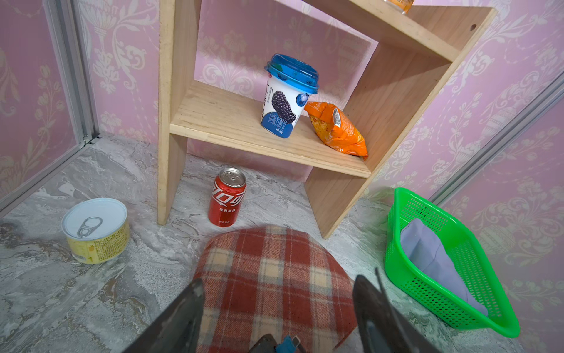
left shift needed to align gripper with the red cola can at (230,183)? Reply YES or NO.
YES
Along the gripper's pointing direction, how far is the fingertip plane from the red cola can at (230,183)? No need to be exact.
27 cm
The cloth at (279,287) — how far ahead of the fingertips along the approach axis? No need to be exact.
15 cm
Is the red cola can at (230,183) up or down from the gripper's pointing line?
down
